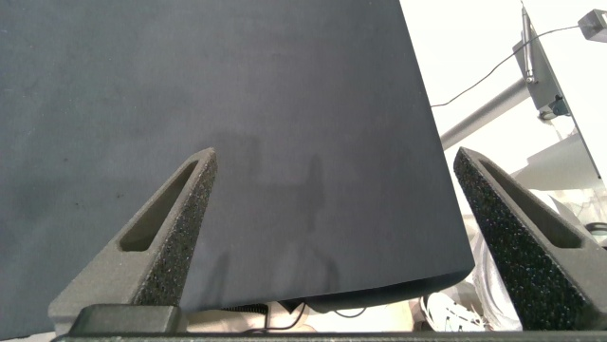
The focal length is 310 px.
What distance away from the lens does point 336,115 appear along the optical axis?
0.365 metres

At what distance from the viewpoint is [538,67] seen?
637mm

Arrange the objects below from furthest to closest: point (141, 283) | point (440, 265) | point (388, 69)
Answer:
point (388, 69)
point (440, 265)
point (141, 283)

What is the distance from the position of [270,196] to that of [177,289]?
0.225 meters

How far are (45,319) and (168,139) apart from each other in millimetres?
174

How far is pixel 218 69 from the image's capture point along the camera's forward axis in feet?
1.143

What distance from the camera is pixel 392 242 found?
32.8 centimetres

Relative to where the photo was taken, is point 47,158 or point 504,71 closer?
point 47,158

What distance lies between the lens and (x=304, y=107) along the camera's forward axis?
35.9 cm

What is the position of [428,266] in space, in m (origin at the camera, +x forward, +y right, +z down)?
(0.328, 0.129, 0.101)

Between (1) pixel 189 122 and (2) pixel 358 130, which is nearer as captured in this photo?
(1) pixel 189 122

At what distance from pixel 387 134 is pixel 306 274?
0.190 metres

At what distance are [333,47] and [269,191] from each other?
0.212 m

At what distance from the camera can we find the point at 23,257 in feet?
0.806

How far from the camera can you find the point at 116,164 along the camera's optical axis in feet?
0.942

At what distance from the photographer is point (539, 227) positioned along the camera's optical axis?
0.088 meters

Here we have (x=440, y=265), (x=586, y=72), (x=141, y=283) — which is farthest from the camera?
(x=586, y=72)

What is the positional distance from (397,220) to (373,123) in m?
0.119

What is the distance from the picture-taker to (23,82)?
0.292 m

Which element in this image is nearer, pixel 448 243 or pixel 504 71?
pixel 448 243

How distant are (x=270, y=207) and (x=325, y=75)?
18.1cm

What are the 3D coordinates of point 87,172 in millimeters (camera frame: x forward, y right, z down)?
(279, -201, 1)

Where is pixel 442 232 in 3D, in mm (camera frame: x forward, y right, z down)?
(346, 152, 68)
